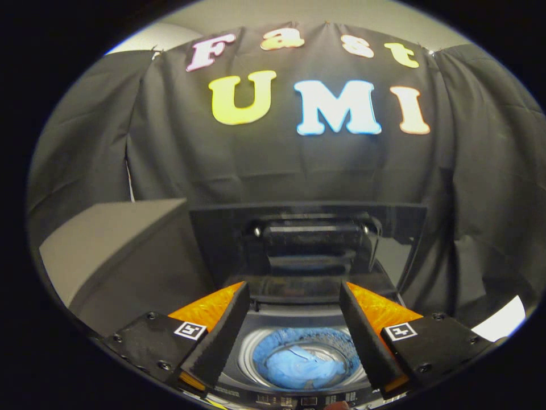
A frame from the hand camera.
### Is point [212, 124] farther from the camera than point [397, 138]?
Yes.

### I'm wondering how far point [434, 122] is from point [341, 147].
~53.9 centimeters.

### Tell me the distance between the camera and point [341, 147].
~70.2 centimeters.

### Say the depth of point [340, 144].
~69.8 centimeters.

### Nearer to camera: point [253, 90], or point [144, 234]?
Point [144, 234].

### How far away does point [434, 122] sit from the point where this was shot?
~54.7 centimeters.

